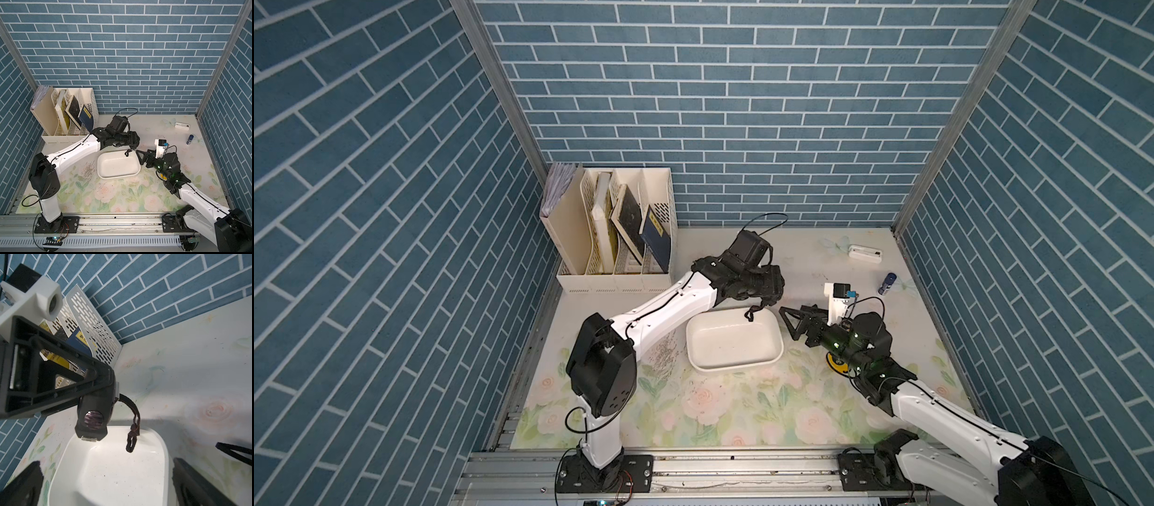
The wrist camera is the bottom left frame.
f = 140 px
Find the difference in distance from the camera, the surface at (123, 369) versus the box near (106, 472).
A. 4.2 inches B. 18.6 inches C. 38.9 inches D. 8.9 inches
Answer: D
I'd like the distance from the camera to the surface at (247, 464).
A. 12.5 inches B. 8.4 inches C. 5.6 inches
Answer: B
Depth estimate for the surface at (243, 412), please.
A. 23.9 inches B. 36.9 inches C. 15.4 inches D. 10.0 inches
Answer: D
Which is the closer of the two, the surface at (46, 441) or the surface at (219, 455)?
A. the surface at (219, 455) B. the surface at (46, 441)
Answer: A
How far does the surface at (84, 386) lie from the point of view of this shot?
A. 4.6 inches B. 9.0 inches
Answer: A
What is the depth value of the surface at (130, 307)?
A. 80.2 inches B. 51.5 inches C. 21.2 inches D. 33.1 inches
Answer: C
Could you work out the distance between the surface at (46, 441) and the box near (106, 472)?
A. 23.7 inches B. 14.1 inches
Answer: B
